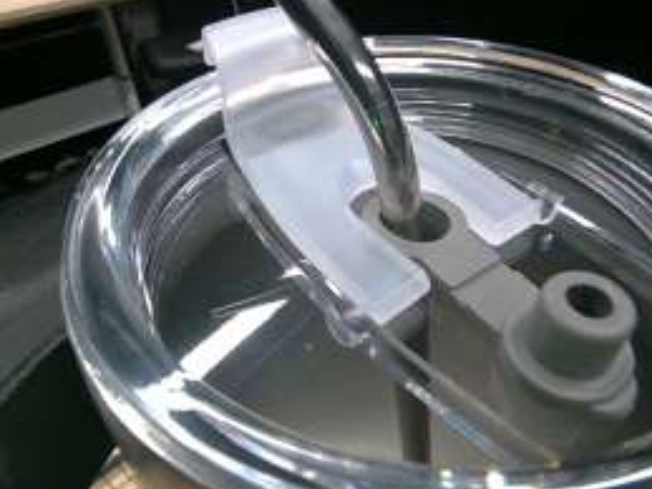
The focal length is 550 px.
**At what distance from the camera does the point at x=11, y=144 appear?
A: 2 feet B: 6 feet C: 3 feet**
B

**How far is the point at x=16, y=44 from where the picture was taken?
A: 4 feet B: 6 feet**
B

**Quick one: depth of the point at x=64, y=69?
A: 4 feet B: 10 feet C: 6 feet**
C

**What's the length of the vector from the point at x=157, y=86 to the point at x=11, y=144? In feet, please. Round it.**
2 feet

